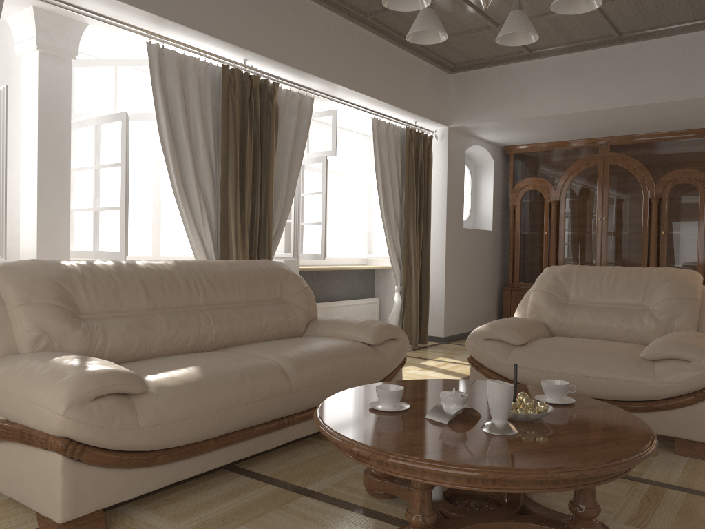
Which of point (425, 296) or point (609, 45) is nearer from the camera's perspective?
point (609, 45)

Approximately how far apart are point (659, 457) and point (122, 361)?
8.34ft

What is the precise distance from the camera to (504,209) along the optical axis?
25.5ft

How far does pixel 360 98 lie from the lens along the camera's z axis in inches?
211

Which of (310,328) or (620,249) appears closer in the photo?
(310,328)

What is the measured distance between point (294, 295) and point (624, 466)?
2269 millimetres

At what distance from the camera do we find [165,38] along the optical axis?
370 cm

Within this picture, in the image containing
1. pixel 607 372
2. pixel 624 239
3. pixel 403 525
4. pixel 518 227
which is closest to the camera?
pixel 403 525

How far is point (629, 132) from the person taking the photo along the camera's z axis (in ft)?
21.7

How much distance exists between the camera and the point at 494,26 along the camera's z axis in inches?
203

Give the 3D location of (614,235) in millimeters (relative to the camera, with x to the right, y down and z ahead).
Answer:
(2947, -321, 6868)

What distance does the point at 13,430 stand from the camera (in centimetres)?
206

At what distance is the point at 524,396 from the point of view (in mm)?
2159

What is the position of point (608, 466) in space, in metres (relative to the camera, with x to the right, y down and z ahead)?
(0.70, 0.55, 1.68)

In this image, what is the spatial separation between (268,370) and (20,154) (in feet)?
7.21

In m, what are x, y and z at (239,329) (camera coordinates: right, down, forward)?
(-0.59, 0.34, 3.18)

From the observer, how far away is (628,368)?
10.1ft

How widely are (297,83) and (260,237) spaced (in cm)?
124

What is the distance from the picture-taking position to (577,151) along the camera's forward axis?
7.10 m

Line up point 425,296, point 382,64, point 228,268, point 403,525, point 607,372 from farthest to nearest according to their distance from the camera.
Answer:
point 425,296, point 382,64, point 228,268, point 607,372, point 403,525

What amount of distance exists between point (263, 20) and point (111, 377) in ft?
9.87

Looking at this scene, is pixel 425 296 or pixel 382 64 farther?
pixel 425 296

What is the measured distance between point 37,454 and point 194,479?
0.70m
